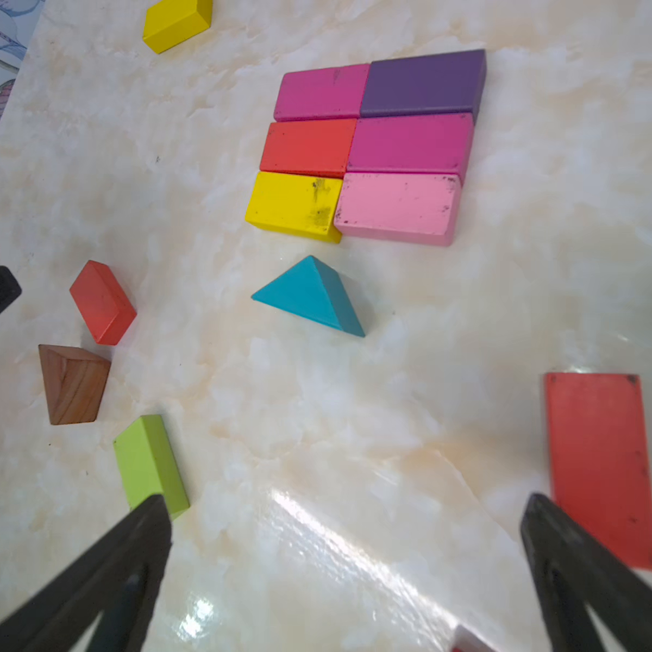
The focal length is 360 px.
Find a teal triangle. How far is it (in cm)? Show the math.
Location: (308, 293)
Edge pixels: (307, 318), (326, 265)
Apparent size = sqrt((326 - 307)^2 + (318 - 265)^2) = 56 px
True size ≈ 2.7 cm
Distance = focal length * true size / apparent size = 360 * 2.7 / 56 = 17.4 cm
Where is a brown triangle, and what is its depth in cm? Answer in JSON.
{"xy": [76, 370], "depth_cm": 25.2}
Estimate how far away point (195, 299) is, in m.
0.248
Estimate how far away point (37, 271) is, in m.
0.338
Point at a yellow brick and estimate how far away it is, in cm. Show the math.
Location: (293, 200)
Edge pixels: (292, 234), (298, 175)
Apparent size = sqrt((298 - 292)^2 + (234 - 175)^2) = 59 px
True size ≈ 3.2 cm
Distance = focal length * true size / apparent size = 360 * 3.2 / 59 = 19.5 cm
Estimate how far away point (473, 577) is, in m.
0.154
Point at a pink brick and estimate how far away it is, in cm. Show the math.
Location: (391, 207)
Edge pixels: (339, 199), (456, 211)
Apparent size = sqrt((456 - 339)^2 + (211 - 199)^2) = 118 px
True size ≈ 6.1 cm
Distance = focal length * true size / apparent size = 360 * 6.1 / 118 = 18.6 cm
